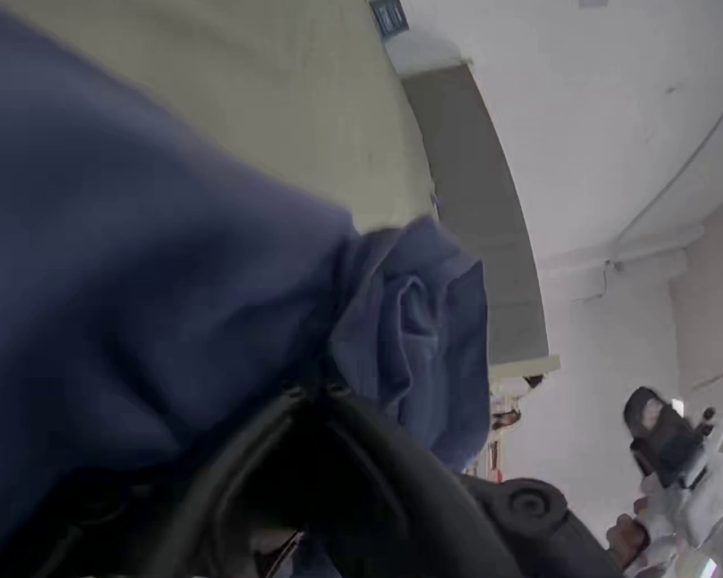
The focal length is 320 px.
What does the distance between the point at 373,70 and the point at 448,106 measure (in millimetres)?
652

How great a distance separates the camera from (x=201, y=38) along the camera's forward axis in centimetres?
9.2

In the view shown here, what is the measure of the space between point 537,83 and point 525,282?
1.124m

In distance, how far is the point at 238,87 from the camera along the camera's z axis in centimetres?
12.0

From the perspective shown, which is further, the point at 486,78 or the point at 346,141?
the point at 486,78

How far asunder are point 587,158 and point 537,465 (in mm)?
4728

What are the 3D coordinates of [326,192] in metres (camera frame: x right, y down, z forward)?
(-0.024, -0.067, 0.214)

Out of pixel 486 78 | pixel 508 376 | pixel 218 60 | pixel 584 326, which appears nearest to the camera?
pixel 218 60

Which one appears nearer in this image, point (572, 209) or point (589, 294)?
point (572, 209)

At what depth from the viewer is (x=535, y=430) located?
14.632ft

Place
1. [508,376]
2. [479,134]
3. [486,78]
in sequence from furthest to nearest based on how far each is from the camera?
[486,78] > [479,134] > [508,376]

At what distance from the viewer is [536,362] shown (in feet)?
2.565

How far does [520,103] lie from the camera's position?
1.354m

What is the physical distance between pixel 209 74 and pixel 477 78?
152.6 cm

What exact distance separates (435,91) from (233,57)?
116.6 centimetres

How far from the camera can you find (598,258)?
4.200 meters

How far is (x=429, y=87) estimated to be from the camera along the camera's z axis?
41.14 inches

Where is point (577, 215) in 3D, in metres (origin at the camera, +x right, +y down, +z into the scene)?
(2.244, -0.644, 2.759)

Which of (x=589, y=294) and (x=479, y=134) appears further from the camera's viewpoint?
(x=589, y=294)

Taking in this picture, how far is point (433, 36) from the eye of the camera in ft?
3.199

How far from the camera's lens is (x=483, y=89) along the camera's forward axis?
4.160 feet

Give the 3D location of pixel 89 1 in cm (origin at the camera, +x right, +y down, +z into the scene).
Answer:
(-7.8, -8.1, 4.0)

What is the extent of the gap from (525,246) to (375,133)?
640mm
